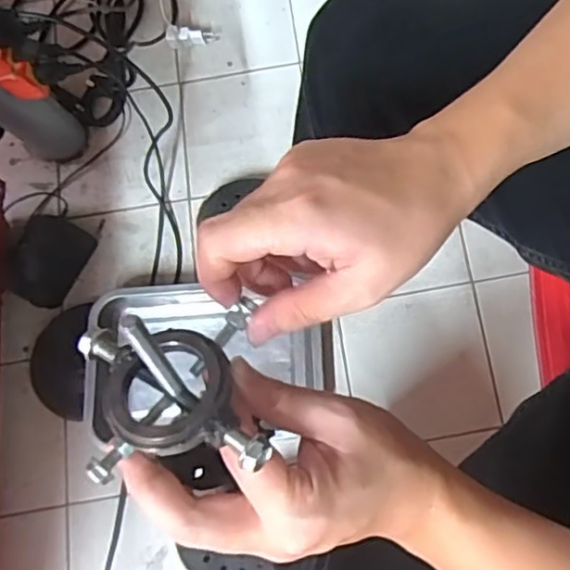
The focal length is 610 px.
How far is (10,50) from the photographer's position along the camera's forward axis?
73.3 centimetres

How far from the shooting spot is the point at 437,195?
0.27m

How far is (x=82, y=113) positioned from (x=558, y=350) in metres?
0.83

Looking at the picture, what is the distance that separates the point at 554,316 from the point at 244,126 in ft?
2.08

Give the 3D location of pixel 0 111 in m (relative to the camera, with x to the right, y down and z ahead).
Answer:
(-0.392, -0.250, 0.890)

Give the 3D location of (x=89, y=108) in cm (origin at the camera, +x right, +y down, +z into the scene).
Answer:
(-31.4, -29.6, 102.1)

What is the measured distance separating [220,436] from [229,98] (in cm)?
82.3

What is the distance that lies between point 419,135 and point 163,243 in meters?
0.73

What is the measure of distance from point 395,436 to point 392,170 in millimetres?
125

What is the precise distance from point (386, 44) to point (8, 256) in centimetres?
74.4

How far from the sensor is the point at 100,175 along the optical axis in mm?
1011

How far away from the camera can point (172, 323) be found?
0.95m

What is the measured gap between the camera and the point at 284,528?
266mm

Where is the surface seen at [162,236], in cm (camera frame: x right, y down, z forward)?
(-18.0, -8.2, 96.7)

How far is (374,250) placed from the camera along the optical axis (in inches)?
10.18

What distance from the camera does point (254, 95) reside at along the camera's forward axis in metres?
0.99

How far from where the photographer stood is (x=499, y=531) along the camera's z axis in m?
0.29

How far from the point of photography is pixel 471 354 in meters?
0.87
